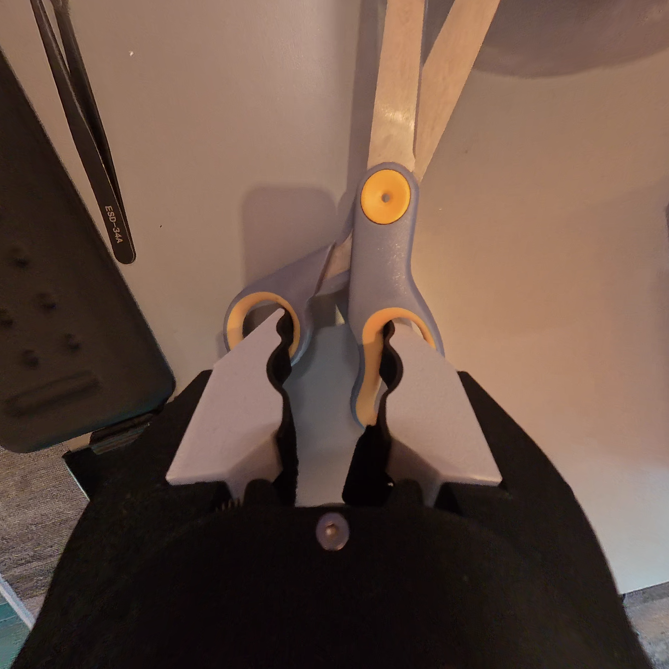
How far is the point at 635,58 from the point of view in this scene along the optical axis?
128 mm

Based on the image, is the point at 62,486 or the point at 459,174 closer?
the point at 459,174

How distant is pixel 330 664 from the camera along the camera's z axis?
0.037 meters

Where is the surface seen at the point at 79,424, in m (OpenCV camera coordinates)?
(-0.133, 0.047, 0.150)

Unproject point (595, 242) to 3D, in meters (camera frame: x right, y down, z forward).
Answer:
(0.135, -0.048, 0.146)

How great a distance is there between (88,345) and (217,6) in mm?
166

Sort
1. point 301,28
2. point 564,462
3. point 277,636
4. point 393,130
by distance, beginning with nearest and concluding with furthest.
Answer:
1. point 277,636
2. point 393,130
3. point 301,28
4. point 564,462

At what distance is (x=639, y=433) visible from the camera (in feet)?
0.557

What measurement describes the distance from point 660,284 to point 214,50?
250 millimetres

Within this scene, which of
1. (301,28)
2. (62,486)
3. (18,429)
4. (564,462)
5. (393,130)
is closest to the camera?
(393,130)

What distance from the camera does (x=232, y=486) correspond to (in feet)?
0.207

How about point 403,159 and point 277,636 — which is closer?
point 277,636

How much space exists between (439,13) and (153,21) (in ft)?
0.416

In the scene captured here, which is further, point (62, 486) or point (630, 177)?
point (62, 486)

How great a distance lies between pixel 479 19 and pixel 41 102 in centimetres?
18.8

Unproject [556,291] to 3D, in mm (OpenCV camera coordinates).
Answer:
(119, -23, 152)

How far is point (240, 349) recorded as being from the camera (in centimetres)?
10.0

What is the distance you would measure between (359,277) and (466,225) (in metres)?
0.076

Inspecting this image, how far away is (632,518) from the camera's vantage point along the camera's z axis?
0.183 m

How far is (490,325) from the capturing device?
0.514 feet

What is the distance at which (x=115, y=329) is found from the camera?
0.144 metres

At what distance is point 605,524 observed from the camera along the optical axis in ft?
0.605

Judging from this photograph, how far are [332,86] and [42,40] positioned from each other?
12.1 cm
